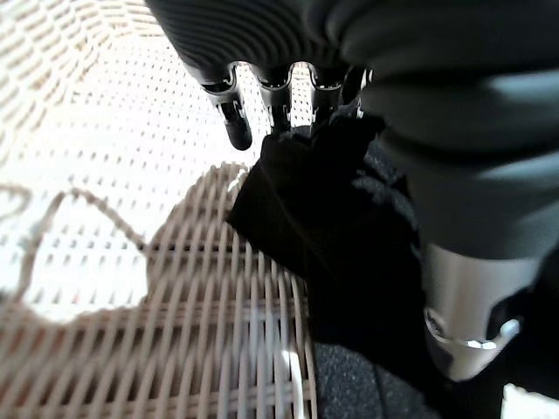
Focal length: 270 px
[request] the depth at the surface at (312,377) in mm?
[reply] about 133 mm
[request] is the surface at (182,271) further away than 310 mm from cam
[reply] no
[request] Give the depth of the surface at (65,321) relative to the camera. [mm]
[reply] about 134 mm
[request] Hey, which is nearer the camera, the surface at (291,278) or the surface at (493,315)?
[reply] the surface at (493,315)
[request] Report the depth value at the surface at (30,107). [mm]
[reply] about 184 mm
